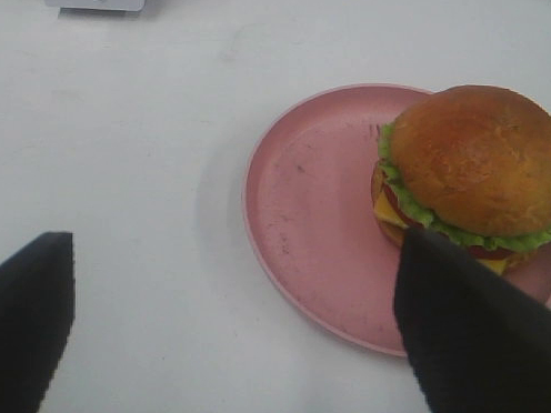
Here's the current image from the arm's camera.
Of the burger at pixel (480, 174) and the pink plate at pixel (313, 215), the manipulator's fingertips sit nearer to the burger.
